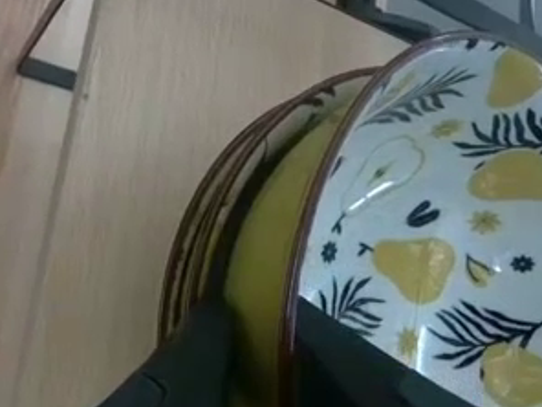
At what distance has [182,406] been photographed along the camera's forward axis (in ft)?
0.214

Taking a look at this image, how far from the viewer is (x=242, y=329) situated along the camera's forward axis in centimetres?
9.5

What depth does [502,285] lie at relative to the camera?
0.174 metres

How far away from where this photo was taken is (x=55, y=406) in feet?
0.502

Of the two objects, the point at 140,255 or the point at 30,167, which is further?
the point at 30,167

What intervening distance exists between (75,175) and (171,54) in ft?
0.170

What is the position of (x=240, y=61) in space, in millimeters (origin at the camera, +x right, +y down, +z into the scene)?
(-11, -48, 204)

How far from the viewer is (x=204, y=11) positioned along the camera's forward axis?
19.8 centimetres

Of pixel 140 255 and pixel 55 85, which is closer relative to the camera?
pixel 140 255

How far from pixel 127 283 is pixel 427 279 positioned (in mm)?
84

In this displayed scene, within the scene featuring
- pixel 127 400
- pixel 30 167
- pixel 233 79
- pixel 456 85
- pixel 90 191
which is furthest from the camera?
pixel 30 167

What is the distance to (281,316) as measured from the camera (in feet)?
0.292

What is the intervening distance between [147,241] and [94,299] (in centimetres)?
2.4

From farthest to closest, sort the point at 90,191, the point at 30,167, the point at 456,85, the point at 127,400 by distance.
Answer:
the point at 30,167 > the point at 90,191 > the point at 456,85 > the point at 127,400

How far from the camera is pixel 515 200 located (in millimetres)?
171

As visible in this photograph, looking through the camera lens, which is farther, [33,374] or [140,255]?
[140,255]

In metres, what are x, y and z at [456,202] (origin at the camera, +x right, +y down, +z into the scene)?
(0.050, 0.000, 0.169)

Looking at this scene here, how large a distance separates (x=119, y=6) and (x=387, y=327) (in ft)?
0.404

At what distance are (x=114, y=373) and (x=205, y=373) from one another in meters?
0.100

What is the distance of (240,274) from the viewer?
101 mm

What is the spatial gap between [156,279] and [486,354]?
9.4cm

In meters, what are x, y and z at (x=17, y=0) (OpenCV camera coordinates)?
(-0.138, -0.110, 0.309)

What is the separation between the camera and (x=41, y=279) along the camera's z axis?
0.159 meters
